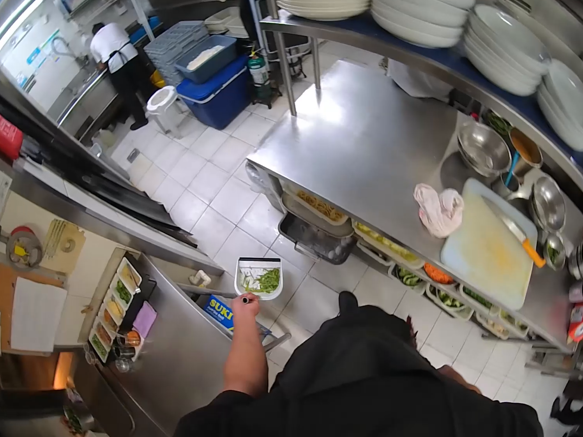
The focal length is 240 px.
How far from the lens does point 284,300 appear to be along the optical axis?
1535 mm

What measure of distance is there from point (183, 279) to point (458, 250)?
130.8 centimetres

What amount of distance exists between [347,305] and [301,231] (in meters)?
0.537

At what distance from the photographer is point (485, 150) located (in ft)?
2.212

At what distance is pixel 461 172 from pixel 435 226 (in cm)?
29.6

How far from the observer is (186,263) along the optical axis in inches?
49.21

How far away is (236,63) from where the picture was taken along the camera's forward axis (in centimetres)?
183.6

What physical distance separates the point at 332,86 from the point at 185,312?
122.6 centimetres

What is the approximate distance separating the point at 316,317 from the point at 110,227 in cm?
125.5

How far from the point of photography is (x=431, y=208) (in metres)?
0.648

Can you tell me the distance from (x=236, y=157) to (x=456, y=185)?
1706 mm

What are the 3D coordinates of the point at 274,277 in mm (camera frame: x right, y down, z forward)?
(-103, 352, 1414)

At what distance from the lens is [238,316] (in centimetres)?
61.5

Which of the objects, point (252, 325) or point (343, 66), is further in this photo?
point (343, 66)

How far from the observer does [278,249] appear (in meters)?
1.655

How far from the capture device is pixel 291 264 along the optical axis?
1627 millimetres

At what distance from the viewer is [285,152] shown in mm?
844

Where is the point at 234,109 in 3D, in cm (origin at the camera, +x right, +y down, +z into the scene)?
(-54.6, -102.9, 207.5)

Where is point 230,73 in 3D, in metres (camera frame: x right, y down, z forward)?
(-0.548, -1.272, 1.801)
